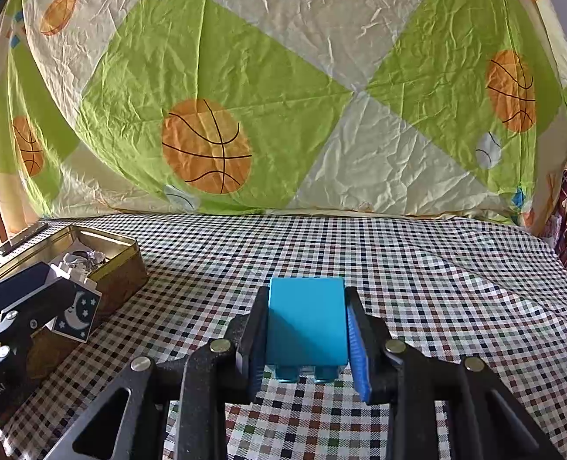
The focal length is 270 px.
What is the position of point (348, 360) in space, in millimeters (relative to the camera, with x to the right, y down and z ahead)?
(23, 49, 90)

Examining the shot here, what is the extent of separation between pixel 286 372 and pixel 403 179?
0.380 metres

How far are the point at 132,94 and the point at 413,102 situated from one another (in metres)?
0.461

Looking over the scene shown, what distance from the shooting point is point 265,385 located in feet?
0.567

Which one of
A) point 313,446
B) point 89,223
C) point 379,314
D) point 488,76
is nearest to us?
point 313,446

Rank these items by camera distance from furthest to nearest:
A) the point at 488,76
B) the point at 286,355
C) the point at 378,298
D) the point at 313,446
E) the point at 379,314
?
the point at 488,76, the point at 378,298, the point at 379,314, the point at 313,446, the point at 286,355

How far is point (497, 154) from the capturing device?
1.145 ft

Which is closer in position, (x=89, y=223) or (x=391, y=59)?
(x=391, y=59)

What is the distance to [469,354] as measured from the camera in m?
0.170

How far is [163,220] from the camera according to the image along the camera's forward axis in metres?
0.457

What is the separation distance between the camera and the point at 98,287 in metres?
0.221

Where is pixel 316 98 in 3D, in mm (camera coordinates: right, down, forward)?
(45, -193, 357)

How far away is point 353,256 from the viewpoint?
1.096 ft

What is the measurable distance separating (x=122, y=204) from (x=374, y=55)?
0.539 m

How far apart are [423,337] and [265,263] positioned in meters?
0.203

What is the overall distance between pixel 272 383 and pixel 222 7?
48.3cm

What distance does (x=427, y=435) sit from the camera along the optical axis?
0.130 feet

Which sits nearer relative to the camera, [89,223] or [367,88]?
[367,88]

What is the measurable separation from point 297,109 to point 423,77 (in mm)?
207

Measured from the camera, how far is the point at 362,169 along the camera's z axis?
396 mm

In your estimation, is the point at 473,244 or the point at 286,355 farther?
the point at 473,244

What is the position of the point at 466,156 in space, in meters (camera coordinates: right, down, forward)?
(0.306, -0.126, 0.363)

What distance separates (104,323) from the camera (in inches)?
8.75
